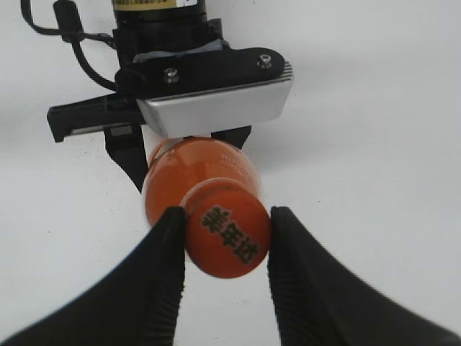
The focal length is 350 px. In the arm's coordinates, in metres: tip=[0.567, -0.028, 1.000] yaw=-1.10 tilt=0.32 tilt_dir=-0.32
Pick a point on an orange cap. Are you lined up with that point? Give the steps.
Orange cap: pixel (227, 231)
Where the gripper would land: (228, 234)
Error right in the image ≈ -0.003 m
Error up in the image ≈ 0.006 m
Image right, in the arm's axes = (cos(yaw), sin(yaw)) = (cos(-1.10), sin(-1.10)) = (0.454, -0.891)
Image up, in the arm's axes = (-sin(yaw), cos(yaw)) = (0.891, 0.454)
Move = error right × image right + error up × image up = -0.003 × (0.454, -0.891) + 0.006 × (0.891, 0.454) = (0.004, 0.005) m
New position = tip + move = (0.567, -0.028) + (0.004, 0.005) = (0.571, -0.023) m
Distance to move = √(0.004² + 0.005²) = 0.006 m
Lined up (within 0.02 m)? 0.006 < 0.02, so yes
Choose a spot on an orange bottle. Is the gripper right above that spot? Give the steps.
Orange bottle: pixel (213, 169)
Where the gripper would land: (228, 234)
Error right in the image ≈ 0.004 m
Error up in the image ≈ 0.012 m
Image right, in the arm's axes = (cos(yaw), sin(yaw)) = (cos(-1.10), sin(-1.10)) = (0.454, -0.891)
Image up, in the arm's axes = (-sin(yaw), cos(yaw)) = (0.891, 0.454)
Move = error right × image right + error up × image up = 0.004 × (0.454, -0.891) + 0.012 × (0.891, 0.454) = (0.013, 0.002) m
New position = tip + move = (0.567, -0.028) + (0.013, 0.002) = (0.580, -0.026) m
Distance to move = √(0.013² + 0.002²) = 0.013 m
Lined up (within 0.02 m)? 0.013 < 0.02, so yes
